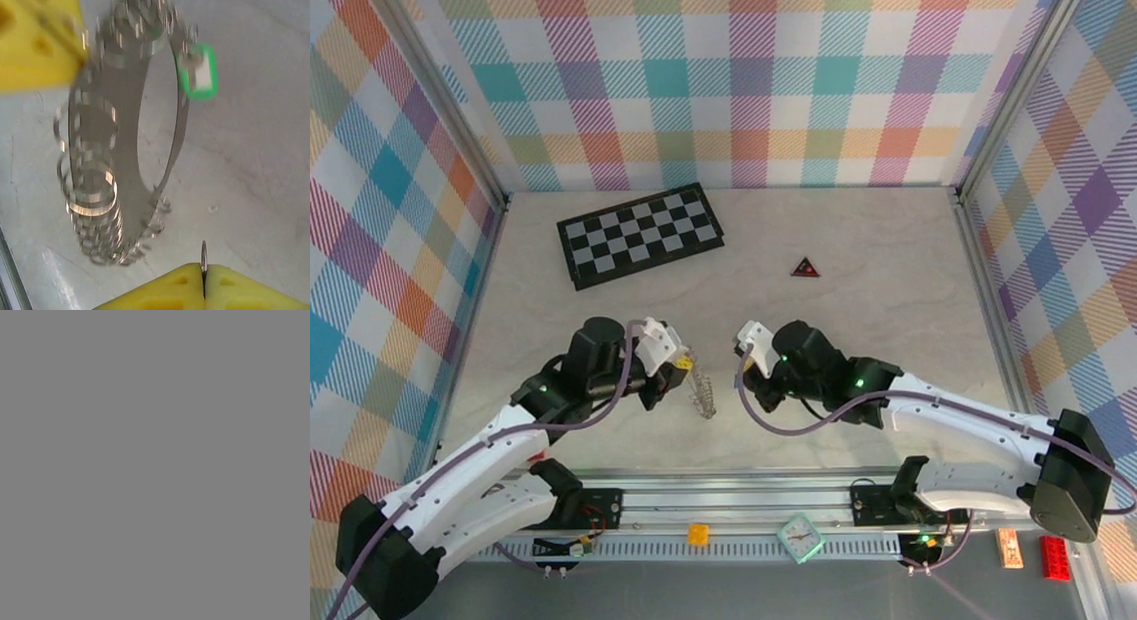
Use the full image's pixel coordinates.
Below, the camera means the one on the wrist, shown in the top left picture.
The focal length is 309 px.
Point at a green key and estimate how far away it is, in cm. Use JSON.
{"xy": [196, 71], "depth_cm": 13.9}
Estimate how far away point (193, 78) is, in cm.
14.0
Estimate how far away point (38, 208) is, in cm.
27.4
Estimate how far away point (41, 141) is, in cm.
30.3
